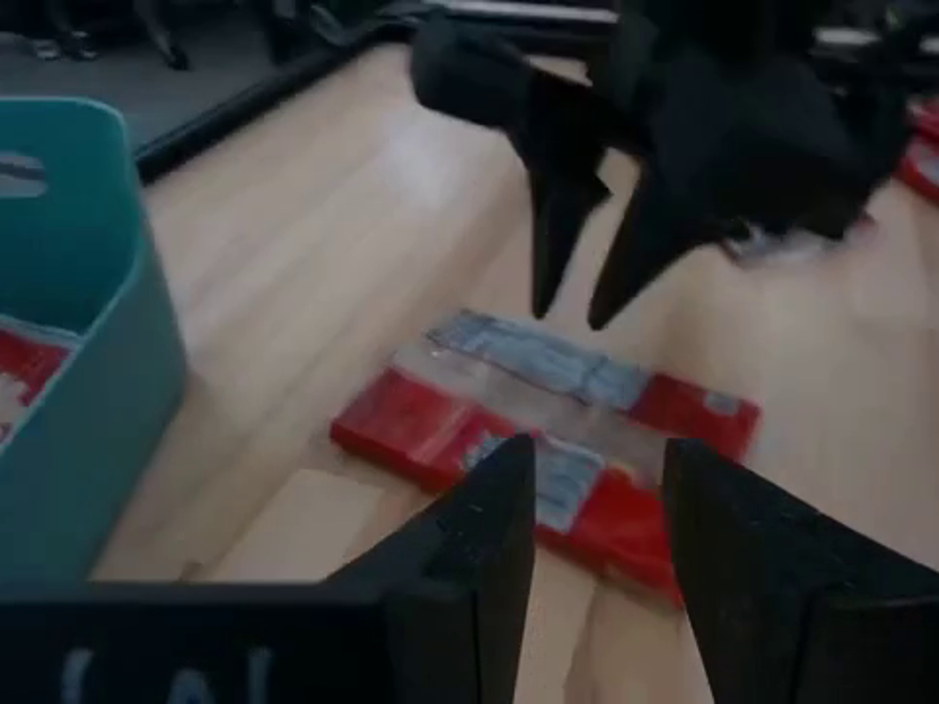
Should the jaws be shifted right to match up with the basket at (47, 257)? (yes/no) no
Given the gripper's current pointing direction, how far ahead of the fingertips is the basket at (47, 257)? The remaining forward travel before the fingers are even with the basket at (47, 257) is 0.192 m.
